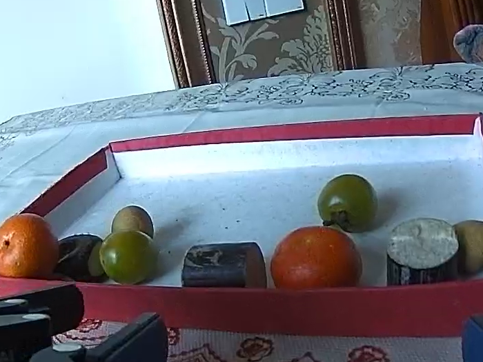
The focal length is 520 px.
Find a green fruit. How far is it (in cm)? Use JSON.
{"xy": [347, 201], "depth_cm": 28.8}
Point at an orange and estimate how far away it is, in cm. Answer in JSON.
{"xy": [312, 257], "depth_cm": 23.6}
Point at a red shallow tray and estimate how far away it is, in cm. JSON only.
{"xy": [424, 310], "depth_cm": 20.8}
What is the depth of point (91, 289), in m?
0.24
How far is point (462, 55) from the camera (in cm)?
114.4
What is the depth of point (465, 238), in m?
0.24
